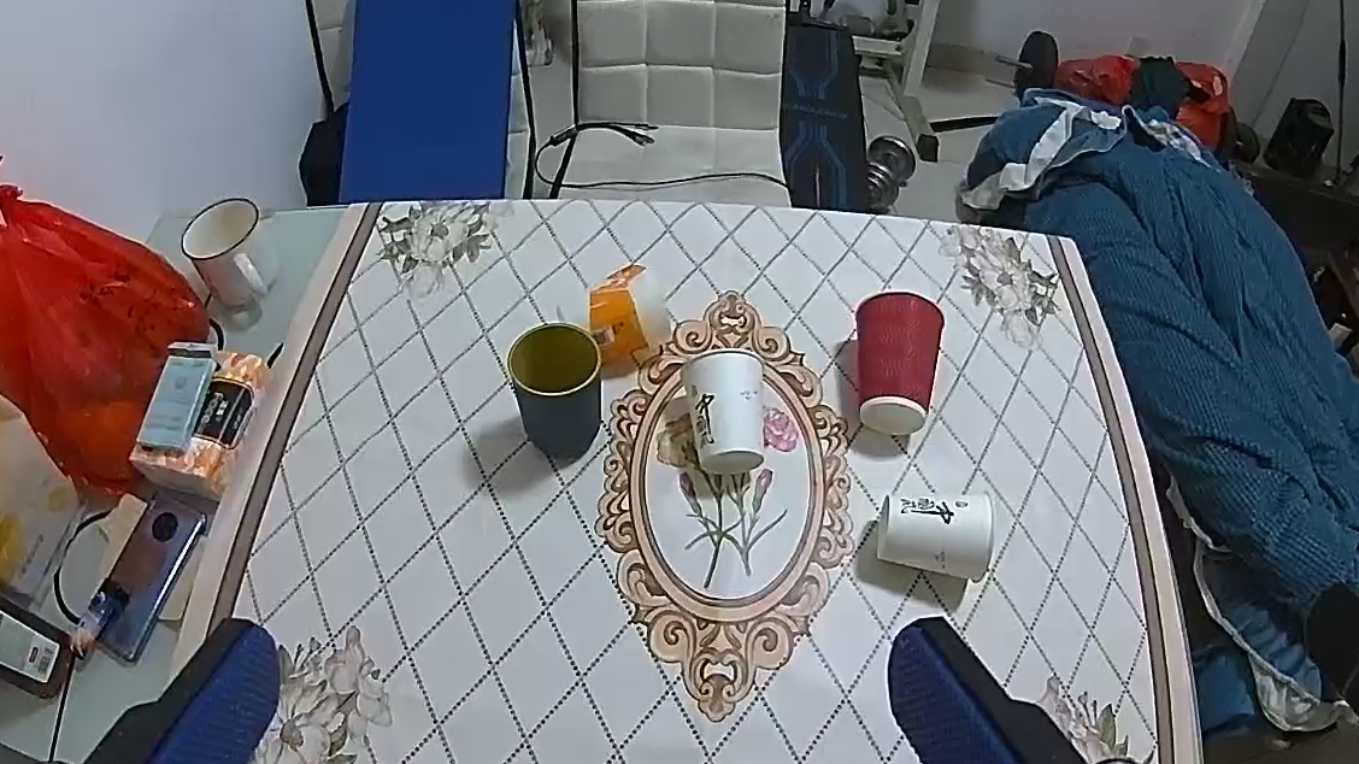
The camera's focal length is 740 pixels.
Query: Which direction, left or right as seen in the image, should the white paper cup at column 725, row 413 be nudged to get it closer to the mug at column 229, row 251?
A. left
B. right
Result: A
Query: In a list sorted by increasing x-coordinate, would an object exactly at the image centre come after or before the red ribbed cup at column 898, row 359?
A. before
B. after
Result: A
